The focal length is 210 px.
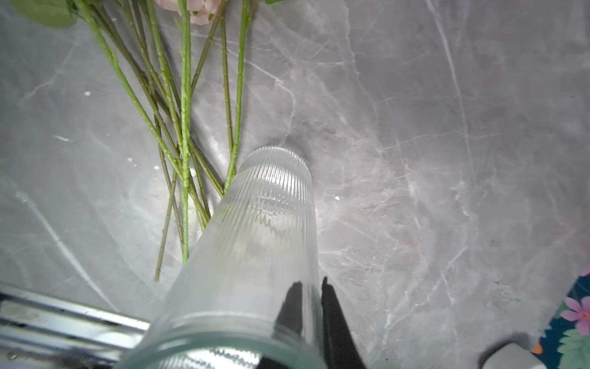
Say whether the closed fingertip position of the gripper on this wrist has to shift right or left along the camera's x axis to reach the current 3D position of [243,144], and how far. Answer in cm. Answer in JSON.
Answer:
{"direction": "left", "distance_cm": 7.4}

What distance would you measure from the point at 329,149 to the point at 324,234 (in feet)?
0.341

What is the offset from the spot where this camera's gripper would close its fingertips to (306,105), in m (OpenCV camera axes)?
(-0.001, -0.129, 0.146)

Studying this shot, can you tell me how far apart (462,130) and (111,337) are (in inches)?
20.20

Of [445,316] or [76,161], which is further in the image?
[445,316]

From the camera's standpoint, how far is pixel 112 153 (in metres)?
0.222

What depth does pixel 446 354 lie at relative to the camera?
343 millimetres

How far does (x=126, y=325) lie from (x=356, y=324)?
0.305 m

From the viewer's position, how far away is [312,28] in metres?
0.226

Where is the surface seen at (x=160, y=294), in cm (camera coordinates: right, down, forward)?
(-18.5, 13.6, 25.7)

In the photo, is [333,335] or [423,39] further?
[423,39]

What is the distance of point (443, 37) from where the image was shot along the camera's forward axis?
0.248m

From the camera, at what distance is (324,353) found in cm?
6.7

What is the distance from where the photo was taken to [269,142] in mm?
242

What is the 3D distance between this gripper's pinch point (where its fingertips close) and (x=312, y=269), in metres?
0.012

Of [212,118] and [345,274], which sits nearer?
[212,118]

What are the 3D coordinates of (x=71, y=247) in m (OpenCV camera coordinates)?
(-0.269, 0.073, 0.233)

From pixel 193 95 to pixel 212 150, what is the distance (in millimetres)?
57

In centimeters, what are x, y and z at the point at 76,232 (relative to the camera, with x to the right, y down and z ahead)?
(-26.0, 5.7, 23.2)

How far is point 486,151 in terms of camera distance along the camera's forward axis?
28.4 cm

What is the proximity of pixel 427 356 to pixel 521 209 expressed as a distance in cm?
26.3

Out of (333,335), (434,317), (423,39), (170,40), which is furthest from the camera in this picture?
(434,317)

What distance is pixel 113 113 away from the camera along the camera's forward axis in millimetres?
215

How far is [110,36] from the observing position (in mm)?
202

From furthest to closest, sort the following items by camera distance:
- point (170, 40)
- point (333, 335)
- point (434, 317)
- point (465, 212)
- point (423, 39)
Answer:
point (434, 317) → point (465, 212) → point (423, 39) → point (170, 40) → point (333, 335)

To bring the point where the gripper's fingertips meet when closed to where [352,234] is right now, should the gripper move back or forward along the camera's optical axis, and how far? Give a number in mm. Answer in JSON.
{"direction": "forward", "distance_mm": 185}

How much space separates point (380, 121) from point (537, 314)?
43.4cm
